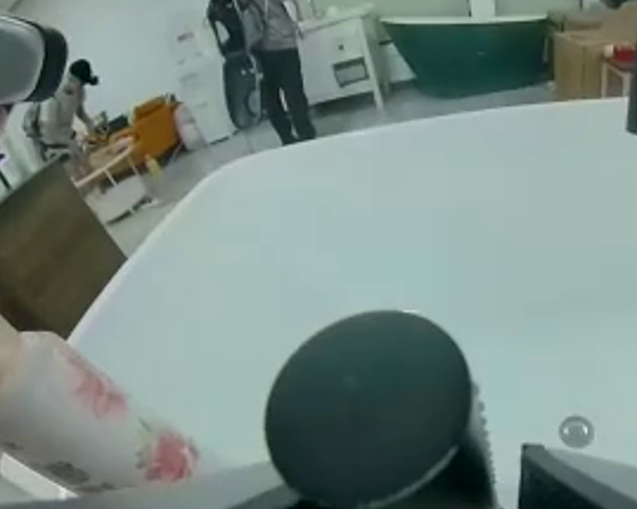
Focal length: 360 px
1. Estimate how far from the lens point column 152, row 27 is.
150.6 in
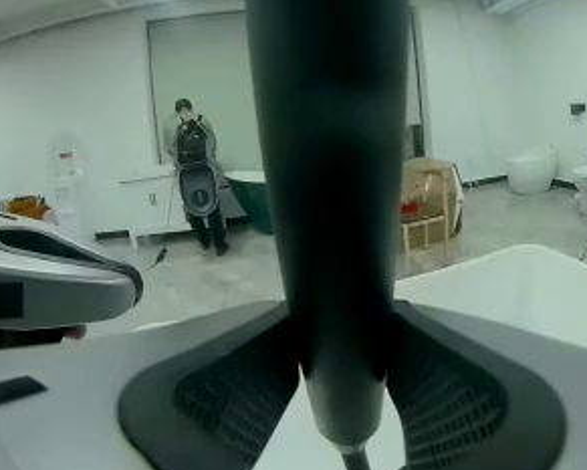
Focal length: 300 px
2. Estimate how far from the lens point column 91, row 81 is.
134.4 in
